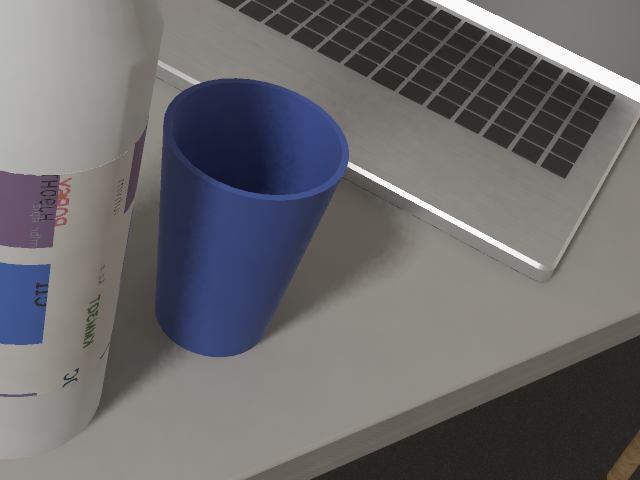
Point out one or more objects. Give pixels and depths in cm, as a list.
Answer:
- laptop (444,101): 66.5 cm

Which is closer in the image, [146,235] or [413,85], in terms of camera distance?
[146,235]

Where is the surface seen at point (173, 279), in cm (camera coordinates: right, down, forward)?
(-6.2, 1.7, 46.8)

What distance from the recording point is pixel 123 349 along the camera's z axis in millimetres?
486

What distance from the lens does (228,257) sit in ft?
1.451

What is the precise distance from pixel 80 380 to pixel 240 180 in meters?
0.124

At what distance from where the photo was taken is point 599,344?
1.936ft

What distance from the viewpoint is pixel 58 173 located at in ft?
1.102

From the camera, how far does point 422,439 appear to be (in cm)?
161.1

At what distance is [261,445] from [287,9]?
0.327 metres

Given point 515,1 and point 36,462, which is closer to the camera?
point 36,462

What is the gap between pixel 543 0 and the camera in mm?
733

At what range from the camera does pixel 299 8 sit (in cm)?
70.1

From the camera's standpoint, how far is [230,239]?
0.434 m

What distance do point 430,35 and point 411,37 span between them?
0.049ft

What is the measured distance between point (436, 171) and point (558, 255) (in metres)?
0.082

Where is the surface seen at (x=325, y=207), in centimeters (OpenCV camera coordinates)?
(0.2, -1.3, 44.7)
